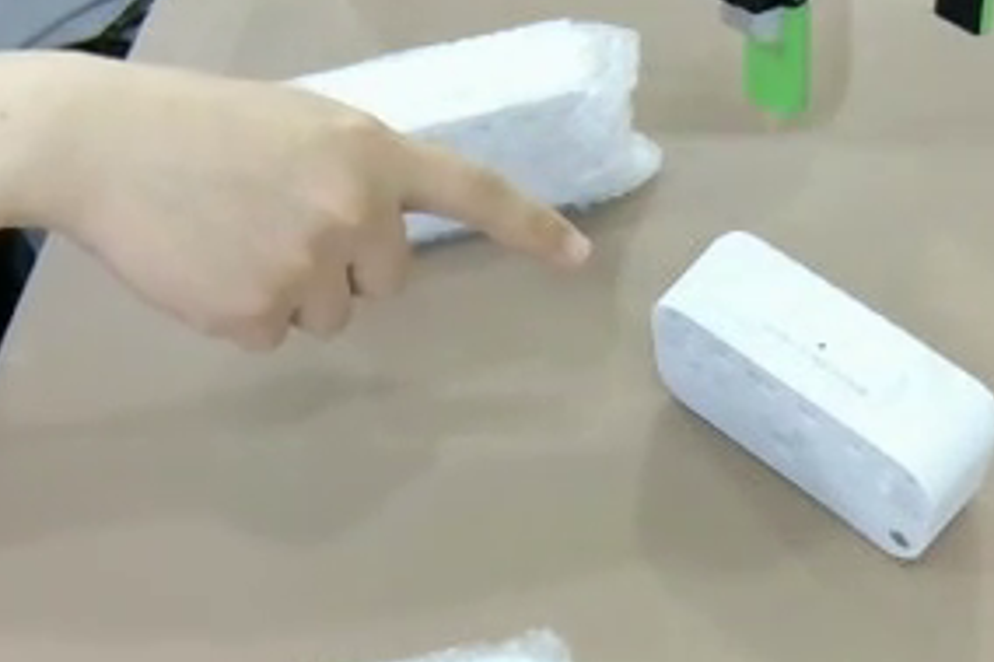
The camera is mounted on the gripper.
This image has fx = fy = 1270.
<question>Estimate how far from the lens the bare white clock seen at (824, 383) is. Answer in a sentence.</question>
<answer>The camera is separated from the bare white clock seen at (824, 383) by 44.6 cm.</answer>
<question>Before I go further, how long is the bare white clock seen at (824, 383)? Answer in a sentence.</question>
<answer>From one end to the other, the bare white clock seen at (824, 383) is roughly 13.7 cm.</answer>
